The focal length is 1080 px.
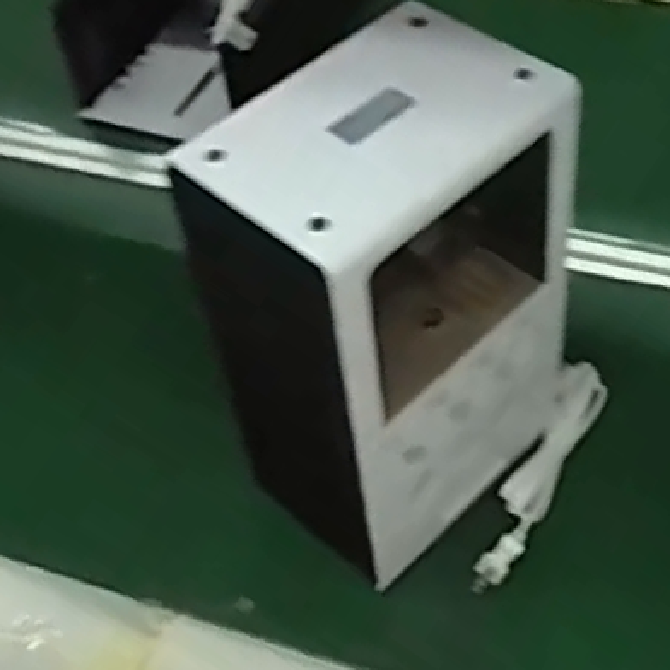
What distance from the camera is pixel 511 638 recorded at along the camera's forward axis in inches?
36.67

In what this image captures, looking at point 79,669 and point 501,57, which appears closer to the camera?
point 501,57

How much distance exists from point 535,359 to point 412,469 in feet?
0.43

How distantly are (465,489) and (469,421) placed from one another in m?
0.08

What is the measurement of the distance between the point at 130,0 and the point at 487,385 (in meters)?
0.70

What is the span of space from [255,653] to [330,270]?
31.6cm

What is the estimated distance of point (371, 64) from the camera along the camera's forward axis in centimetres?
63.6

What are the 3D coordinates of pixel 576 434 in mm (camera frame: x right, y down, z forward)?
(193, 79, 855)

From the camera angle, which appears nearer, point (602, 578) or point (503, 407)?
point (503, 407)

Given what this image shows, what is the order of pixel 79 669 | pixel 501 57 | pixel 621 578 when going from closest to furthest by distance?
pixel 501 57 < pixel 79 669 < pixel 621 578

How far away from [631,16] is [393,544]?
76.1 centimetres

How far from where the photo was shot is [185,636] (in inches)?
29.87

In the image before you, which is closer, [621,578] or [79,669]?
[79,669]

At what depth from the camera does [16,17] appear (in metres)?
1.47

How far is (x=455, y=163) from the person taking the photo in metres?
0.58

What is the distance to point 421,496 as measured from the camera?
747mm

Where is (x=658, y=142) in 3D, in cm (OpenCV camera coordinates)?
(37.5, -22.2, 121.7)

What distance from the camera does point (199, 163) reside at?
23.60 inches

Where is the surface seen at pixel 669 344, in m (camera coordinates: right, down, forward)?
(0.295, 0.008, 0.938)

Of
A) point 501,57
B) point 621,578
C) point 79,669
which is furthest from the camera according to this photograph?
point 621,578

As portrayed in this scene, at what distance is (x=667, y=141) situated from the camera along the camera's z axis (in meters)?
1.21

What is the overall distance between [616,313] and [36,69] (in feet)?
2.99
